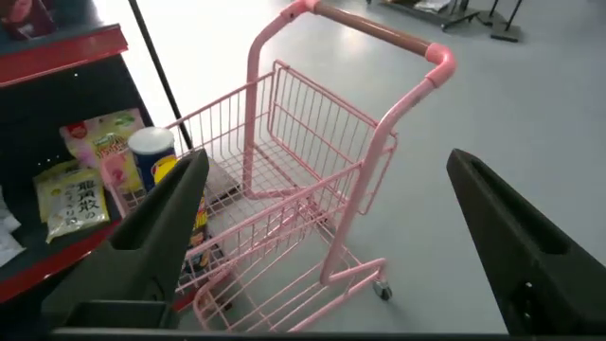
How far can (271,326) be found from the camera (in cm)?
97.8

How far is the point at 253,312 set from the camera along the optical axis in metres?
0.992

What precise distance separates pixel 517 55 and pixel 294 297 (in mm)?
2450

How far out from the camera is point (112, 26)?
50.7 cm

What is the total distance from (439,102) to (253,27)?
1.684 m

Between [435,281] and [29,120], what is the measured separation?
1342mm

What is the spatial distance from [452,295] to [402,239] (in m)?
0.263

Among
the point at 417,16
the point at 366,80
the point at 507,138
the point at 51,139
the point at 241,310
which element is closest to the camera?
the point at 51,139

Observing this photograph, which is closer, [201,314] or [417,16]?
[201,314]

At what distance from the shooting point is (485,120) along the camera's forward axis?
1789mm

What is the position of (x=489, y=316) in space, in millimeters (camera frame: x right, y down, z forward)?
(633, 499, 1065)

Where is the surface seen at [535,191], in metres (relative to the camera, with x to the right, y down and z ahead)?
(1.070, 0.091, 1.435)

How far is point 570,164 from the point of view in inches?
61.10

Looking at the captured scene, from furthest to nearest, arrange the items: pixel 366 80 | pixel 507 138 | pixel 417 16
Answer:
pixel 417 16 → pixel 366 80 → pixel 507 138

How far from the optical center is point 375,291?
111.6 centimetres

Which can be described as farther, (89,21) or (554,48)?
(554,48)

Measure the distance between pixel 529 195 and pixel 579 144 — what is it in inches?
22.07

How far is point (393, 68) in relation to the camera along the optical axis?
7.175 feet

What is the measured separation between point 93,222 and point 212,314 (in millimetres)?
470

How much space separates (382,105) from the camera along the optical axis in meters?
1.886

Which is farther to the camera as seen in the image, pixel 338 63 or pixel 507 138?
pixel 338 63

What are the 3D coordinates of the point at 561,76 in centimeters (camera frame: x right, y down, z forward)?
(176.9, -66.5, 212.5)

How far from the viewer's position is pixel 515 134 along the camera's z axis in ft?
5.617
